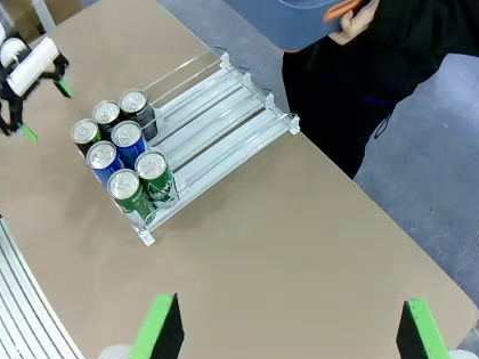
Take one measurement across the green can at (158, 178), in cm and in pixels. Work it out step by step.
Actual size ~ 5.2 cm
Edges: (143, 187), (171, 172)
Size in pixels = sqrt((171 - 143)**2 + (187 - 172)**2) = 32 px
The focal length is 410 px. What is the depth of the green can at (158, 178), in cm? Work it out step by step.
Depth = focal length * actual size / size in pixels = 410 * 5.2 / 32 = 66.6 cm
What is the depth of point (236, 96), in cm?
84.9
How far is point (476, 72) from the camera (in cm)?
213.8
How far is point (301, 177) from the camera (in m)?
0.79
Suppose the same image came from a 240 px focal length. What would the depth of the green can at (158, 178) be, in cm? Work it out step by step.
Depth = focal length * actual size / size in pixels = 240 * 5.2 / 32 = 39.0 cm
